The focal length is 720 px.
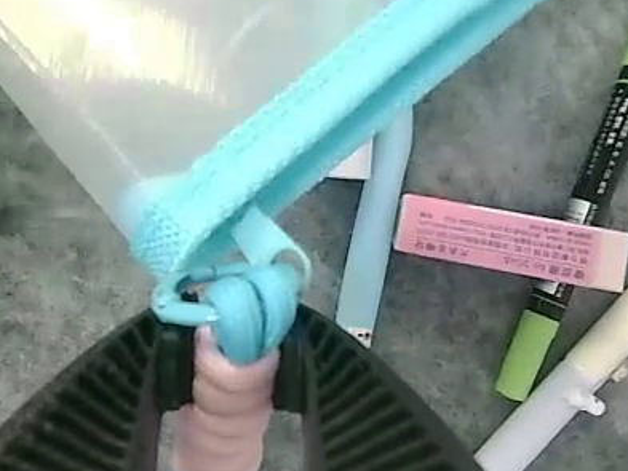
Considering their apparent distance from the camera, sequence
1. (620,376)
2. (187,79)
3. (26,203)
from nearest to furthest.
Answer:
(187,79)
(26,203)
(620,376)

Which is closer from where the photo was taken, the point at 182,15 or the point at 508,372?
the point at 182,15

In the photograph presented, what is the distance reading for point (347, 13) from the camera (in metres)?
0.164

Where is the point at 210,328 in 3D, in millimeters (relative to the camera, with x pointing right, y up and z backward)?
(-17, -15, -119)

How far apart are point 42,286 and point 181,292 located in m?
0.085

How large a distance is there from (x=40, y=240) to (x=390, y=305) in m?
0.099

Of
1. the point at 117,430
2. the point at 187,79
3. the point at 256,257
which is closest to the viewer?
the point at 117,430

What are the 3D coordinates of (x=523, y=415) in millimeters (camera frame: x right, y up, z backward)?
(58, -50, -207)

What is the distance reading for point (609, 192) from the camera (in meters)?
0.207

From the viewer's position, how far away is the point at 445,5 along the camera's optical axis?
0.120m

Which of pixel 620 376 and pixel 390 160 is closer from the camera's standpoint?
pixel 390 160

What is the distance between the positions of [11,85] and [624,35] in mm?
170

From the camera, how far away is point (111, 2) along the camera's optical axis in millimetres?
157

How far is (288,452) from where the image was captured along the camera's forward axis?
8.10 inches

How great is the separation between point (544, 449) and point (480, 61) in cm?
11.5

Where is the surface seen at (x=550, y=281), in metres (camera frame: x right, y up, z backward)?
(0.067, -0.013, -0.208)

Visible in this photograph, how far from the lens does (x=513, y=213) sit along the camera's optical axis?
19.3cm

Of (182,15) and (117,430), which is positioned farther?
(182,15)

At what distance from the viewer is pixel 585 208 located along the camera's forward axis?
20.8 cm

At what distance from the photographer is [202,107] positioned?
6.17 inches

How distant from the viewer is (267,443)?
0.671 ft

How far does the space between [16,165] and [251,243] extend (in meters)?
0.094

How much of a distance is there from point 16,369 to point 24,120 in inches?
2.64
